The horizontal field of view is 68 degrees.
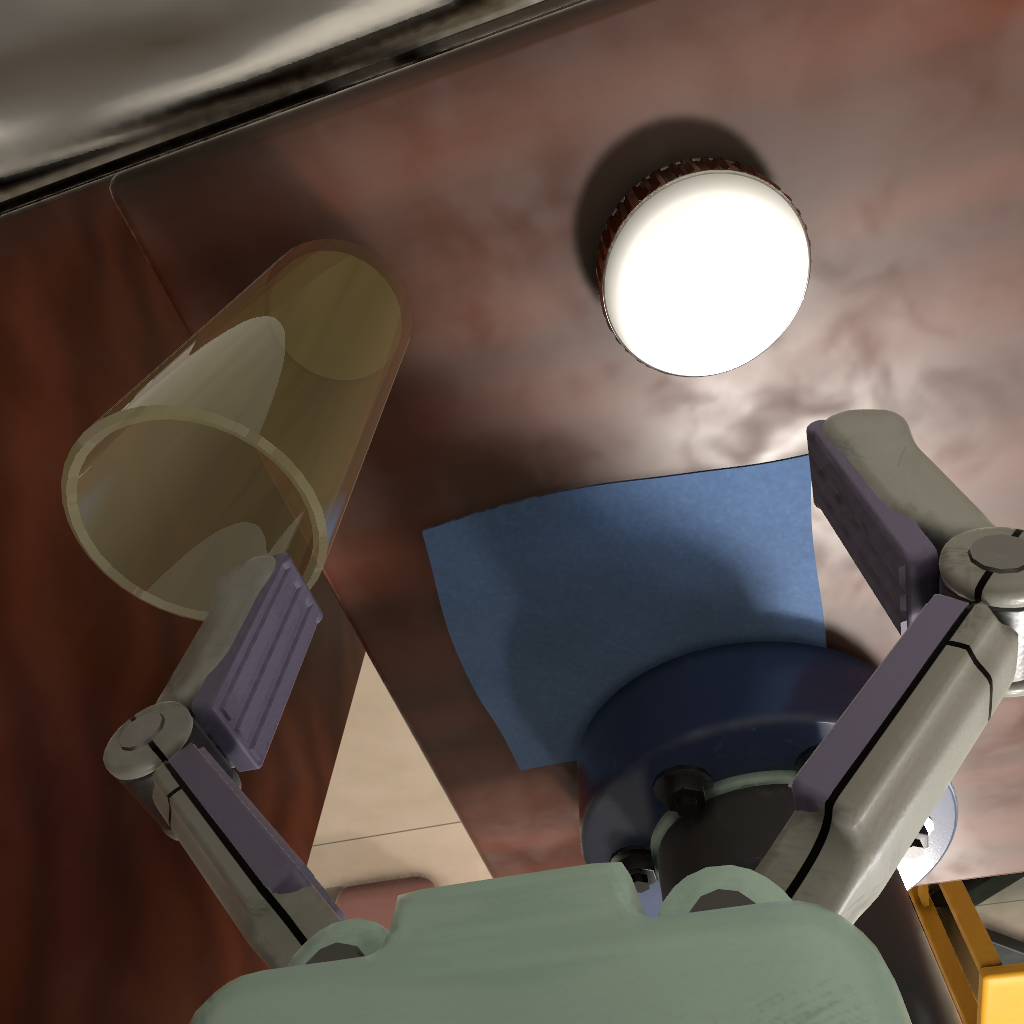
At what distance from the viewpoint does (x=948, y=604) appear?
0.080 meters

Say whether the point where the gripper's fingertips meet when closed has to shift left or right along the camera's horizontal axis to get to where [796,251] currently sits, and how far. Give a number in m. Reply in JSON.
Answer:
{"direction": "right", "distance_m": 0.080}

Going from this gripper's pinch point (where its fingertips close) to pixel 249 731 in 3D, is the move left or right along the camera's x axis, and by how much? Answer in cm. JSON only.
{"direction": "left", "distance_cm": 4.4}

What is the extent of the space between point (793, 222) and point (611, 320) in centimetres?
5.9

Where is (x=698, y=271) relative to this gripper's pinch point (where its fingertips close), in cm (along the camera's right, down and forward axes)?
(5.2, -7.6, 10.1)

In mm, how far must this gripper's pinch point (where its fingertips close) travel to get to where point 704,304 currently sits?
137

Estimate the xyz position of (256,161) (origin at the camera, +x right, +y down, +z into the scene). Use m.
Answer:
(-0.081, -0.110, 0.237)

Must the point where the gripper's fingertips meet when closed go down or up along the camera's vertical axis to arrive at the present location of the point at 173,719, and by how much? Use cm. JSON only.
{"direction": "down", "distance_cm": 2.6}

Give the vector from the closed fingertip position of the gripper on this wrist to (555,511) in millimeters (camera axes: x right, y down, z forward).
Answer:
(12, -3, 175)

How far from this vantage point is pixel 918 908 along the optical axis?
138.7 cm

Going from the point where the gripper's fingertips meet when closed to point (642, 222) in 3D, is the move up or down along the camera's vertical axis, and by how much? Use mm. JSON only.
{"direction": "up", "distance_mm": 88}

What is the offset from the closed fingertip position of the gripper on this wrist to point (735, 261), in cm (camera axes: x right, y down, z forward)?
(6.2, -7.9, 9.9)

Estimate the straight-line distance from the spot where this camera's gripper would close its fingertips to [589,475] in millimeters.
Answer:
170

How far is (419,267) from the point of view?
0.254 m

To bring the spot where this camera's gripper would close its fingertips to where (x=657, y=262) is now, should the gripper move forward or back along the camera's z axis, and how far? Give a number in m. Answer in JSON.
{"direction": "forward", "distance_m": 0.100}

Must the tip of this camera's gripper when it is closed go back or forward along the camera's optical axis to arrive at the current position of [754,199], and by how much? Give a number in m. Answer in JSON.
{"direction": "forward", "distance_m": 0.089}

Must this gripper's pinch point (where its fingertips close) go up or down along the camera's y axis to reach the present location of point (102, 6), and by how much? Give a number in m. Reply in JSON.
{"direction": "up", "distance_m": 0.046}

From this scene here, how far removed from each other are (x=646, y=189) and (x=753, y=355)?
63 millimetres

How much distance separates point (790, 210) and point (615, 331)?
0.061 meters

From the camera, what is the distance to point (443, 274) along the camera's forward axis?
0.836ft
